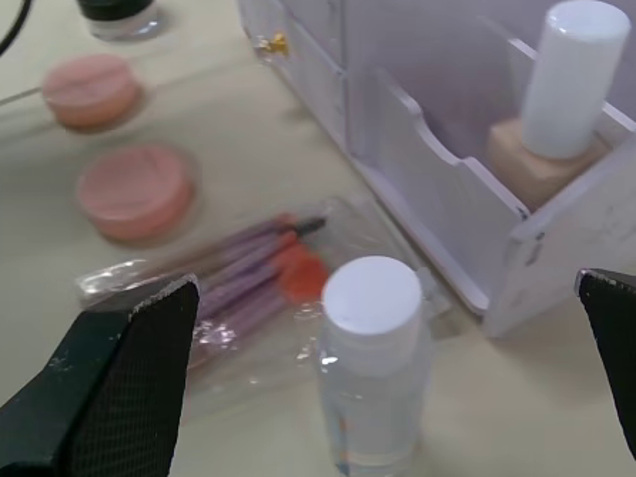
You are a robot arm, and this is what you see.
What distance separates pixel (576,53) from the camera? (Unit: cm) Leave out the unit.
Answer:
15.8
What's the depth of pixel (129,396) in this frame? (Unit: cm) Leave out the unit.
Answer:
7.0
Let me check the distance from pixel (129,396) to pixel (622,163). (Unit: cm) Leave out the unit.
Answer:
16.3
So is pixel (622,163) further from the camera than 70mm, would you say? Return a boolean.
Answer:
true
